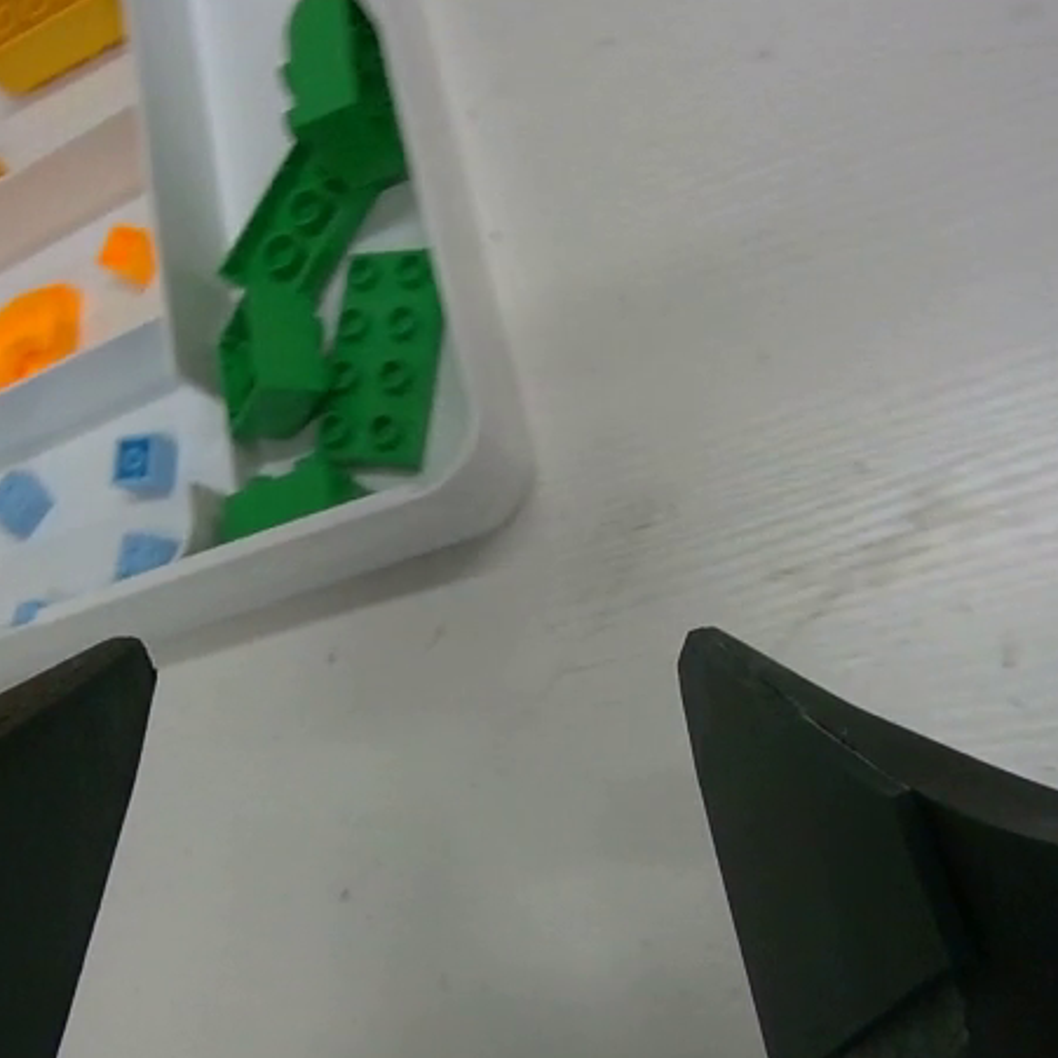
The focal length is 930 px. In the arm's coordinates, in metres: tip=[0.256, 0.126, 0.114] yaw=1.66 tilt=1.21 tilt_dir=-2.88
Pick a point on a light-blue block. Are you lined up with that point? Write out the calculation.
Light-blue block: pixel (22, 498)
Where the gripper would land if lowered straight down: (577, 710)
Offset right in the picture ≈ -0.179 m
Offset up in the picture ≈ 0.076 m
Picture right, in the arm's axes = (cos(yaw), sin(yaw)) = (cos(1.66), sin(1.66)) = (-0.089, 0.996)
Picture up, in the arm's axes = (-sin(yaw), cos(yaw)) = (-0.996, -0.089)
Move = offset right * picture right + offset up * picture up = -0.179 * (-0.089, 0.996) + 0.076 * (-0.996, -0.089) = (-0.060, -0.185) m
Target = tip + move = (0.256, 0.126) + (-0.060, -0.185) = (0.196, -0.059) m
Distance to move = sqrt((-0.060)^2 + (-0.185)^2) = 0.194 m
Lined up (within 0.02 m)? 0.194 >= 0.02, so no
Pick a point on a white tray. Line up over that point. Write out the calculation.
White tray: pixel (193, 95)
Where the gripper would land if lowered straight down: (577, 710)
Offset right in the picture ≈ -0.118 m
Offset up in the picture ≈ 0.212 m
Picture right, in the arm's axes = (cos(yaw), sin(yaw)) = (cos(1.66), sin(1.66)) = (-0.089, 0.996)
Picture up, in the arm's axes = (-sin(yaw), cos(yaw)) = (-0.996, -0.089)
Move = offset right * picture right + offset up * picture up = -0.118 * (-0.089, 0.996) + 0.212 * (-0.996, -0.089) = (-0.201, -0.136) m
Target = tip + move = (0.256, 0.126) + (-0.201, -0.136) = (0.055, -0.010) m
Distance to move = sqrt((-0.201)^2 + (-0.136)^2) = 0.243 m
Lined up to begin with (within 0.02 m)? 0.243 >= 0.02, so no
